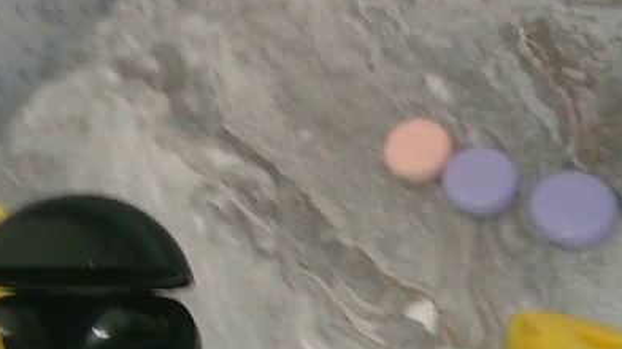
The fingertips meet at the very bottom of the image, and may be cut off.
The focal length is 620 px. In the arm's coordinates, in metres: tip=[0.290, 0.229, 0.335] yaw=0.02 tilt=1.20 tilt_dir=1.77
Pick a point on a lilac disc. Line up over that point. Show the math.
Lilac disc: at (483, 175)
Spot straight below the gripper: below the picture
Error right in the picture ≈ 0.034 m
Error up in the picture ≈ 0.203 m
Picture right, in the arm's axes = (cos(yaw), sin(yaw)) = (cos(0.02), sin(0.02)) = (1.000, 0.020)
Picture up, in the arm's axes = (-sin(yaw), cos(yaw)) = (-0.020, 1.000)
Move = error right * picture right + error up * picture up = 0.034 * (1.000, 0.020) + 0.203 * (-0.020, 1.000) = (0.030, 0.204) m
New position = tip + move = (0.290, 0.229) + (0.030, 0.204) = (0.320, 0.433) m
Length of the move = sqrt(0.030^2 + 0.204^2) = 0.206 m
Lined up before the move (within 0.02 m)? 0.206 >= 0.02, so no
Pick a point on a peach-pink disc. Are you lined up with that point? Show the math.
Peach-pink disc: at (419, 143)
Spot straight below the gripper: below the picture
Error right in the picture ≈ 0.000 m
Error up in the picture ≈ 0.241 m
Picture right, in the arm's axes = (cos(yaw), sin(yaw)) = (cos(0.02), sin(0.02)) = (1.000, 0.020)
Picture up, in the arm's axes = (-sin(yaw), cos(yaw)) = (-0.020, 1.000)
Move = error right * picture right + error up * picture up = 0.000 * (1.000, 0.020) + 0.241 * (-0.020, 1.000) = (-0.005, 0.241) m
New position = tip + move = (0.290, 0.229) + (-0.005, 0.241) = (0.285, 0.470) m
Length of the move = sqrt((-0.005)^2 + 0.241^2) = 0.241 m
Lined up (within 0.02 m)? 0.241 >= 0.02, so no
